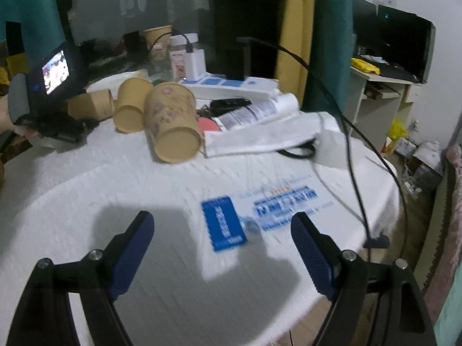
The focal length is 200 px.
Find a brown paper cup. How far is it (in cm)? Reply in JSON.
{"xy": [172, 123], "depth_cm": 21.7}
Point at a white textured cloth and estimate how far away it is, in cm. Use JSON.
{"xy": [194, 306], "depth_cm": 12.5}
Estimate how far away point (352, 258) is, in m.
0.066
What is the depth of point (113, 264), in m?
0.065
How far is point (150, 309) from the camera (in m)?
0.121
